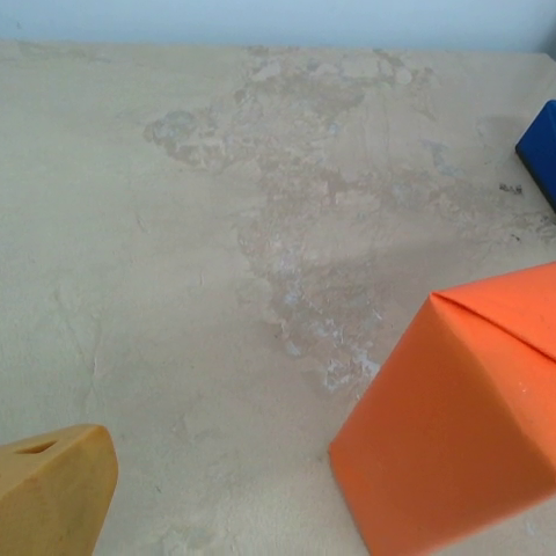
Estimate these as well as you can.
### You're trying to reach the orange paper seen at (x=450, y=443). Move left or right?
right

### Which one, up or down in the camera frame, makes the tool point straight at the orange paper?
down

### From the fingertips, how far forward (along the gripper axis) is the orange paper in centimetres? Just the number.
4.6

